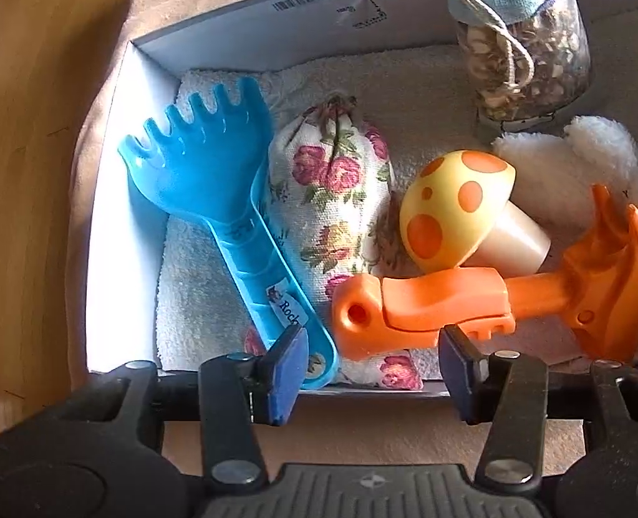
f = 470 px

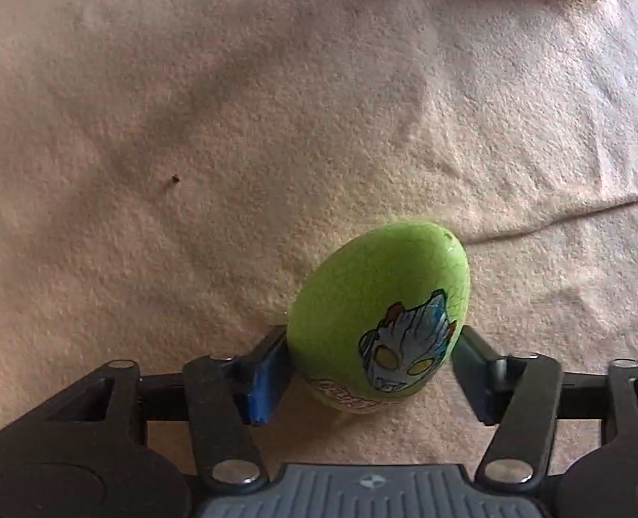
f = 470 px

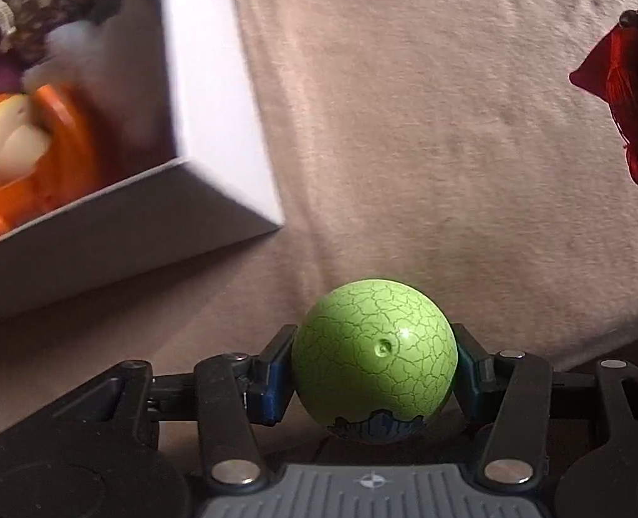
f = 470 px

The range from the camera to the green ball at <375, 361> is 10.2 cm.
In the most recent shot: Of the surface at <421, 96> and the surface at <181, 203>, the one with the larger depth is the surface at <421, 96>.
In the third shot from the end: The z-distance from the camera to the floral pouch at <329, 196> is 21.0 cm.
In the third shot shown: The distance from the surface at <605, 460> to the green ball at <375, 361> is 5.5 cm.
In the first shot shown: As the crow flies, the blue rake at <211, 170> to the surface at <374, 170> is 9.7 cm.
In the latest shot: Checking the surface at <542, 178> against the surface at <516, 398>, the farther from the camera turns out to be the surface at <542, 178>.
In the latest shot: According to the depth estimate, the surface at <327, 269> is 24.3 cm from the camera.
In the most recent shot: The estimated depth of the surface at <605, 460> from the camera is 5.7 cm.
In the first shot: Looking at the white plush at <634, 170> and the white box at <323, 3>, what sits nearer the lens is the white plush.
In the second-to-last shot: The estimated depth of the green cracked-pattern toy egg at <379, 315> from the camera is 10.1 cm.
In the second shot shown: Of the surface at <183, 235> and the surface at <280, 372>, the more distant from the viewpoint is the surface at <183, 235>.
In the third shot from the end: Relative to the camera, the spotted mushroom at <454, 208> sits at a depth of 18.6 cm.
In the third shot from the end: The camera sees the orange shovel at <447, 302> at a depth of 18.2 cm.
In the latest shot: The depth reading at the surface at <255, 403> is 10.5 cm.
